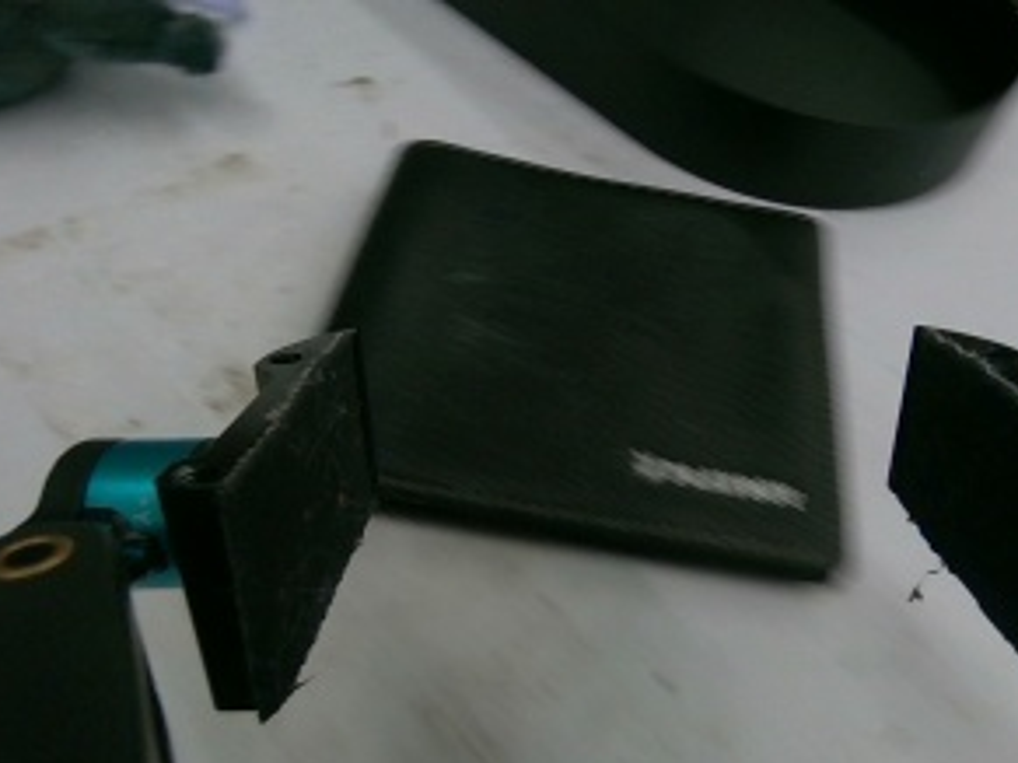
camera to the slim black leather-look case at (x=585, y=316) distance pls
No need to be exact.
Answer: Estimated at 0.17m.
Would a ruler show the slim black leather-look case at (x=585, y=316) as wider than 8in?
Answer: No.
